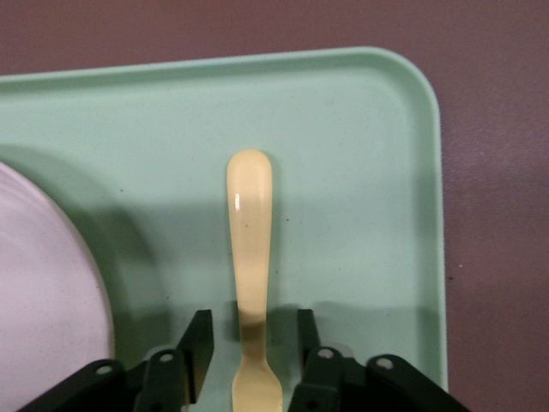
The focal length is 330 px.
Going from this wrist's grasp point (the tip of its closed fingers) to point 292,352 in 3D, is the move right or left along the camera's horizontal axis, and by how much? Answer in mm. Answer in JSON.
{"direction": "right", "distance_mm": 19}

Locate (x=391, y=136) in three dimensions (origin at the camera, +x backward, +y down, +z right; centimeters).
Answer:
(-15.9, -3.4, 5.5)

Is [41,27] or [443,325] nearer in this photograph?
[443,325]

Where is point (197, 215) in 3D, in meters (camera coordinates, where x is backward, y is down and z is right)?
(-0.167, 0.004, -0.040)

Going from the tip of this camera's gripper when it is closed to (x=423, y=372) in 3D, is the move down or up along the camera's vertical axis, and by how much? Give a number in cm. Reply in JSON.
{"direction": "down", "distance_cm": 2.1}

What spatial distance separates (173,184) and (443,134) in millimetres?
136

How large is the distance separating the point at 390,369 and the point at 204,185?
11.4cm

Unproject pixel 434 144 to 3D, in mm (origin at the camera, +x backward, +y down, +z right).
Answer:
(-150, -28, 72)

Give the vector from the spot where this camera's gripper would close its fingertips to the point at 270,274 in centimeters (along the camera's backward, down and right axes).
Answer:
(-0.1, -2.7, 0.8)

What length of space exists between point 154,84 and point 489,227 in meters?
0.180

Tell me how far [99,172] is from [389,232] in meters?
0.150

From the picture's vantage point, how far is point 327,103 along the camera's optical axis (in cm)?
16.1

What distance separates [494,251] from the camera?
6.31 inches

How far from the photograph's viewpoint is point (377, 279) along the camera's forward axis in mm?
162

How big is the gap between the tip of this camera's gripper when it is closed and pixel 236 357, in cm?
1.9

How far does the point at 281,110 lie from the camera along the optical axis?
16.3 centimetres

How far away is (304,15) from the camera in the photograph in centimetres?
16.4

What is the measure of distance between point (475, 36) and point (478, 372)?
164mm

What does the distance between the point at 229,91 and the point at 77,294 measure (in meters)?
0.130

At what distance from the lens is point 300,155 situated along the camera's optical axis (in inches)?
6.40

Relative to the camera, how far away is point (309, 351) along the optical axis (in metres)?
0.124

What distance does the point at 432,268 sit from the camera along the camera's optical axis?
0.507 ft

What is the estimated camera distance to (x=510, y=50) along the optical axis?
0.158 metres
